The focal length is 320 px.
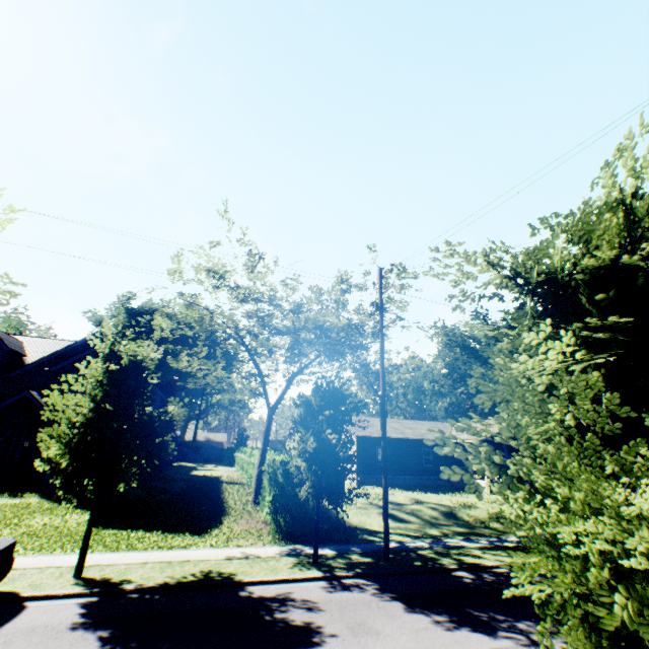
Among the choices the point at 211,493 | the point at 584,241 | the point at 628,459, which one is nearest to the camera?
the point at 628,459

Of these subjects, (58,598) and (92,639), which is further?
(58,598)

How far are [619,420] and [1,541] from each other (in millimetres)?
13010

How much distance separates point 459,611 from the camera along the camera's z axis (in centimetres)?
832

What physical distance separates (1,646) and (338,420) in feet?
30.2

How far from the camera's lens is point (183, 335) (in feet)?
210

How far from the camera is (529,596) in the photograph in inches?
370

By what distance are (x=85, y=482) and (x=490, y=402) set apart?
505 inches

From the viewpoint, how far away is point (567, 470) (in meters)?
2.29

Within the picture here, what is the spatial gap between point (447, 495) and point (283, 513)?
1519cm

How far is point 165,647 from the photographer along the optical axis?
21.0 feet

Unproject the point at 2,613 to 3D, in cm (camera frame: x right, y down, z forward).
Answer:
(-736, 659, 741)

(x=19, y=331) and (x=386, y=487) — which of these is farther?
(x=19, y=331)

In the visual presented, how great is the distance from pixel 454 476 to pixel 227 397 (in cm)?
1879

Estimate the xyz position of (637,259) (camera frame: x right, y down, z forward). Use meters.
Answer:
(2.30, -0.48, 2.38)

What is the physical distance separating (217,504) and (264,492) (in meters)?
2.59

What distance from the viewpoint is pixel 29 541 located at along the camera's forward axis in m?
12.3

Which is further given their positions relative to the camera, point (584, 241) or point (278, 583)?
point (278, 583)

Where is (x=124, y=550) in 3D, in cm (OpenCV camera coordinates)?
(-724, 815, 1173)

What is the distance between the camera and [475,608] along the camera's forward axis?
8523 mm

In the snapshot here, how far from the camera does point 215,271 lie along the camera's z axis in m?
14.5

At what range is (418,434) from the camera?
32625 mm

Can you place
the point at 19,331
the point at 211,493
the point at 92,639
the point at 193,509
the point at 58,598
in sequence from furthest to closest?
the point at 19,331 → the point at 211,493 → the point at 193,509 → the point at 58,598 → the point at 92,639
